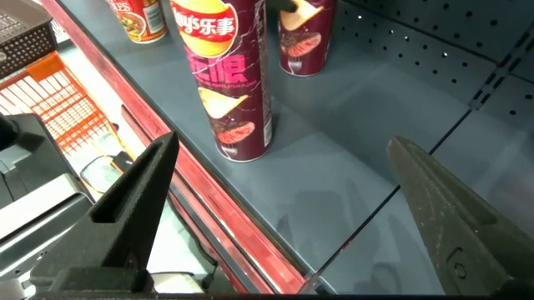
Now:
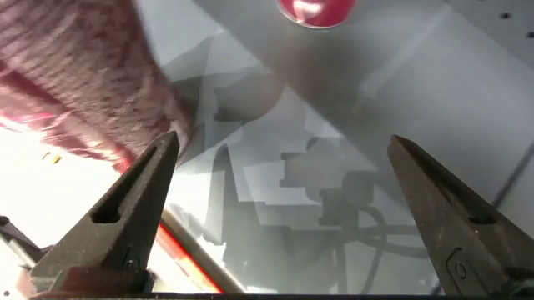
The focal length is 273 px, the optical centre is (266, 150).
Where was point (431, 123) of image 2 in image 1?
[377, 122]
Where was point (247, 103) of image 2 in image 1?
hidden
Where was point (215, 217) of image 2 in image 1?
[237, 166]
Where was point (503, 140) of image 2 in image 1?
[431, 131]
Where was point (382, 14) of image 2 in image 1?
[345, 67]
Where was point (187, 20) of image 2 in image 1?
hidden
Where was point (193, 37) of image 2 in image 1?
hidden
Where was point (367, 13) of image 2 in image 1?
[335, 67]
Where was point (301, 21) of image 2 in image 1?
[292, 71]
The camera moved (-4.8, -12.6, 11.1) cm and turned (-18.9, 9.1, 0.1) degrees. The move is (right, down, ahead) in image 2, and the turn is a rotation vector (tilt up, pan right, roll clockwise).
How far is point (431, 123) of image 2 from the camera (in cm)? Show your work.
In image 1: (377, 122)
Lens distortion: small
Corrected for the turn = (377, 122) rotated by (18.9, -9.1, -0.1) degrees = (336, 28)
Shift in x = 336 - 431 = -95 px
Pixels from centre = 336 - 266 = 70 px
Depth = (focal length · move right - pixels from centre · move ahead) / shift = (273 · (-4.8) - 70 · 11.1) / (-95) = (-1310.4 - 777) / (-95) = -2087.4 / (-95) = 22.0 cm
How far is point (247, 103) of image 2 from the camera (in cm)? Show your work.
In image 1: hidden, so can't triangulate
Depth by eye ≈ 20.7 cm
